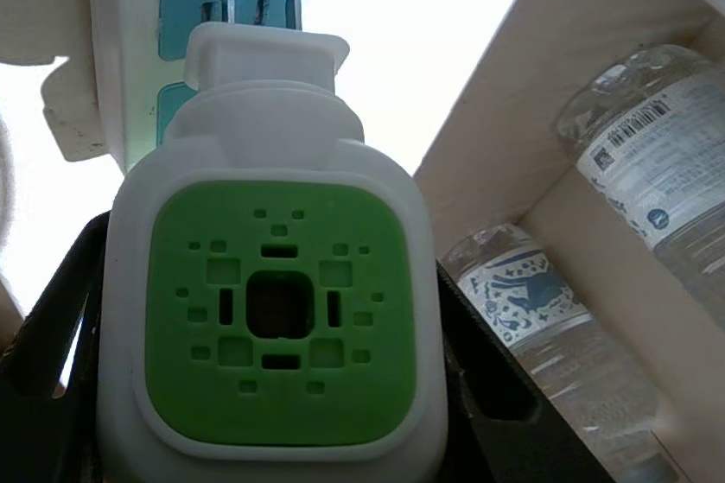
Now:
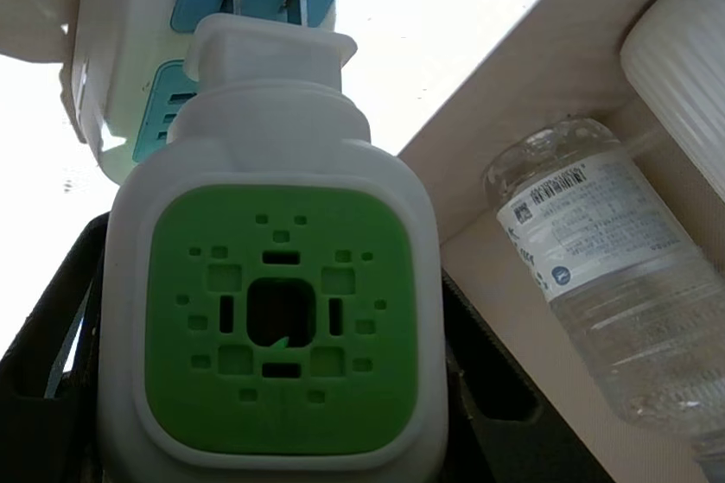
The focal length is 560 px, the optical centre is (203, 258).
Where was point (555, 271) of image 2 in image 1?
[650, 216]
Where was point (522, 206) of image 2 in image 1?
[601, 151]
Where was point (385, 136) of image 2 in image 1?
[425, 106]
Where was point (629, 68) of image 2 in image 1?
out of view
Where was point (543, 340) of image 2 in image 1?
[658, 293]
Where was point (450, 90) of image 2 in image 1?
[483, 47]
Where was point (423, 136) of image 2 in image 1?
[466, 100]
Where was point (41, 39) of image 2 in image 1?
[62, 79]
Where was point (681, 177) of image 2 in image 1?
out of view
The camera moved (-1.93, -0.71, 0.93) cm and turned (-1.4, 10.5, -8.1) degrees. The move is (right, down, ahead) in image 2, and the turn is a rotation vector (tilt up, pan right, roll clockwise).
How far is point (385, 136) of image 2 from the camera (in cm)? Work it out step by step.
In image 1: (425, 106)
Lens distortion: small
With the camera's turn undone = (425, 106) rotated by (1.4, -10.5, 8.1) degrees = (333, 124)
Disparity in x = 333 − 385 = -52 px
Pixels from centre = 333 − 203 = 130 px
Depth = (focal length × move right − pixels from centre × move ahead) ÷ disparity = (560 × (-1.93) − 130 × 0.93) ÷ (-52) = (-1080.8 − 120.9) ÷ (-52) = -1201.7 ÷ (-52) = 23.1 cm
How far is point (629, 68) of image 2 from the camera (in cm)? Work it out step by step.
In image 1: out of view, so can't triangulate
Depth ≈ 23.1 cm
